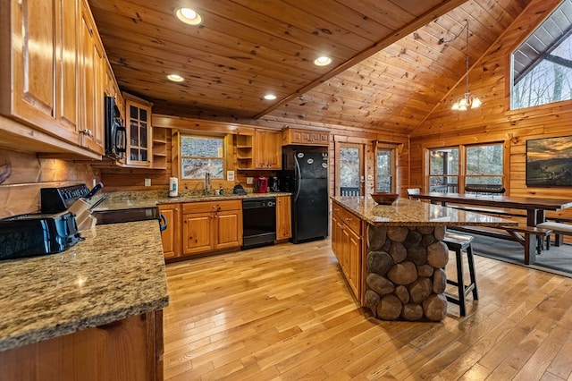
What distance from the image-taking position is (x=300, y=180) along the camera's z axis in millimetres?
4242

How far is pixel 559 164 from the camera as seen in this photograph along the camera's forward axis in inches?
165

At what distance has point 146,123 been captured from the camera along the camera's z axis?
11.0 ft

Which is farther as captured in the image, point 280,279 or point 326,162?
point 326,162

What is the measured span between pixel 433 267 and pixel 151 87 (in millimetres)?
3680

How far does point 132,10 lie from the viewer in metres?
1.73

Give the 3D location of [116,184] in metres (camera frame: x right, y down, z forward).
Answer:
(-2.43, -0.08, 3.46)

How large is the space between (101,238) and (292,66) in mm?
2314

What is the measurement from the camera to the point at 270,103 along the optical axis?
12.2 ft

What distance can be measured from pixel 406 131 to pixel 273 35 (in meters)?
5.34

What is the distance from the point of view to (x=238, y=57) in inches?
96.0

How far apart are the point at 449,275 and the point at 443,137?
13.5ft

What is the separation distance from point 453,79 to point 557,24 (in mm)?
1621

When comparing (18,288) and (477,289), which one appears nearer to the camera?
(18,288)

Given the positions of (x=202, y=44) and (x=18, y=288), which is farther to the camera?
(x=202, y=44)

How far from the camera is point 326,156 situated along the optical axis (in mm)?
4504

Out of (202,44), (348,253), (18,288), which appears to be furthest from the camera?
(348,253)

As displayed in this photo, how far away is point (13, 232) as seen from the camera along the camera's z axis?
102 cm

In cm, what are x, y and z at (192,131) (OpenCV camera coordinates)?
(-153, -97, 396)

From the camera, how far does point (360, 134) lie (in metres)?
5.69

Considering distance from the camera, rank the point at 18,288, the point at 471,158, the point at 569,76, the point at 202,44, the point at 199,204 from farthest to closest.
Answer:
the point at 471,158 > the point at 569,76 > the point at 199,204 > the point at 202,44 > the point at 18,288

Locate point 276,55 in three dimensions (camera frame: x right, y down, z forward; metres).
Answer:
(-0.09, -1.33, 2.39)

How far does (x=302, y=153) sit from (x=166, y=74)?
2.31m
